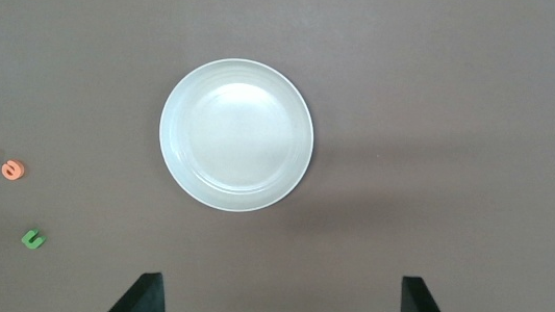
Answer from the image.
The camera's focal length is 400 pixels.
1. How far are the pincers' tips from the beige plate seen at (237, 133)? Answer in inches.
about 15.3in
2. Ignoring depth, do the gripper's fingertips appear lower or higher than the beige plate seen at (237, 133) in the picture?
lower
